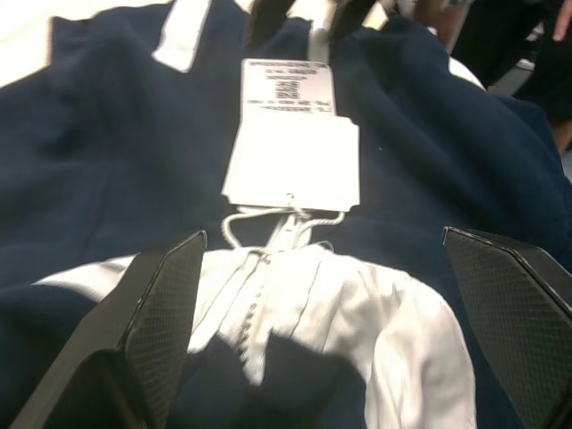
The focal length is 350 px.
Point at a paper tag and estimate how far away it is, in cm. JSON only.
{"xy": [281, 85], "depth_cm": 20.0}
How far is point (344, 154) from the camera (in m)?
0.180
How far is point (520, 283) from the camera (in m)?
0.070
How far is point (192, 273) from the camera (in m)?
0.090
